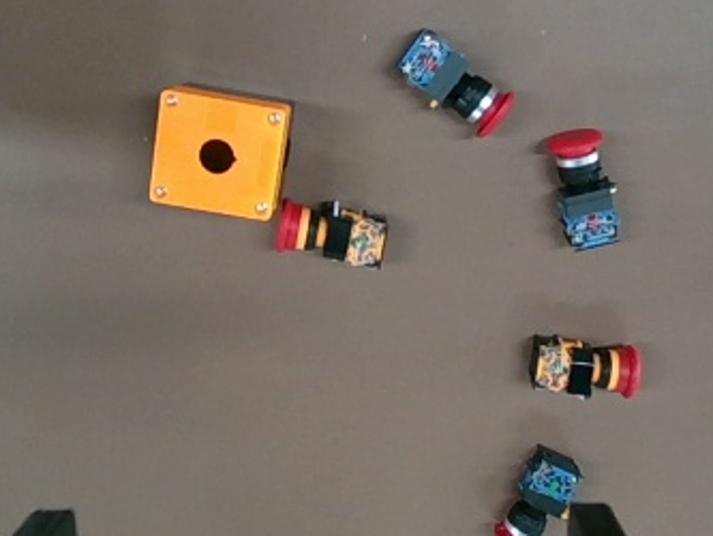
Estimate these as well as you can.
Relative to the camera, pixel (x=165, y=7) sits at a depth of 544 mm.
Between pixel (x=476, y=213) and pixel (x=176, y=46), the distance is 235 mm.
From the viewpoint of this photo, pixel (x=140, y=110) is 565 mm away.
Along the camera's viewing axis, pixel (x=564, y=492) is 616 mm out.
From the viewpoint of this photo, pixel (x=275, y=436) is 638 mm away.
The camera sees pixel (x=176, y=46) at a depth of 551 mm.
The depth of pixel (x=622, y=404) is 626 mm.
